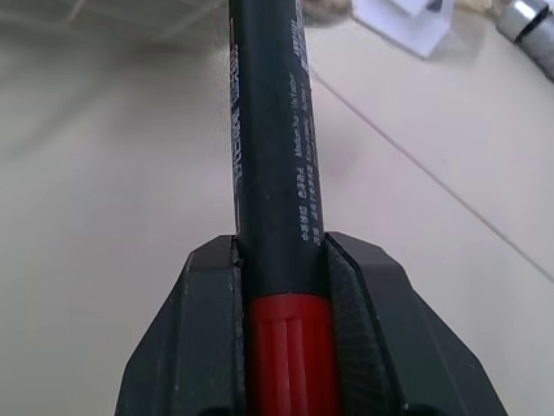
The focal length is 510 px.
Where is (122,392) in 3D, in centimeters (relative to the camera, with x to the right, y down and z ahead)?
(-1.9, 2.2, 6.0)

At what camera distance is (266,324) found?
0.080 m

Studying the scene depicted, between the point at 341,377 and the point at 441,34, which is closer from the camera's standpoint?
the point at 341,377

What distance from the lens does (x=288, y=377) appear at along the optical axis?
0.075 metres

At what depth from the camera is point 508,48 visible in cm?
49.1

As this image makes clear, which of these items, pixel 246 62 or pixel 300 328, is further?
pixel 246 62

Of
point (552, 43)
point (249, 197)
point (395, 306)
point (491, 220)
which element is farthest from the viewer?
point (552, 43)

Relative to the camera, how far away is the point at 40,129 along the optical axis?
0.593ft

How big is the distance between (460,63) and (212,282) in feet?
1.329

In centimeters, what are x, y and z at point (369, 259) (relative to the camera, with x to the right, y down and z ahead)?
(1.4, 0.8, 8.0)

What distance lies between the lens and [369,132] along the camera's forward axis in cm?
30.6

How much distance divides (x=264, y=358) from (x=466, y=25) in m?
0.478

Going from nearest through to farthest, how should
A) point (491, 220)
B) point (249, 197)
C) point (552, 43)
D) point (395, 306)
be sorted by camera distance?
point (395, 306)
point (249, 197)
point (491, 220)
point (552, 43)

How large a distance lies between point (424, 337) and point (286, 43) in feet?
0.232

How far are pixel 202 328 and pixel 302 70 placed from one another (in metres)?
0.068

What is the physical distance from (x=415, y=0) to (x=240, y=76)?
27.4cm

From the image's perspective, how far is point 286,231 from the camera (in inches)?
3.55

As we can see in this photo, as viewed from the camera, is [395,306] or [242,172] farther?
[242,172]

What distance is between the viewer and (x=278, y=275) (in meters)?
0.085

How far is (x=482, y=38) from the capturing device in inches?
18.87

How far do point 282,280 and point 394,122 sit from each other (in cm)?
25.8

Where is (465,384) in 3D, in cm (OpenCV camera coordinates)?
(2.2, 2.1, 6.3)

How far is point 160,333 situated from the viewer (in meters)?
0.066
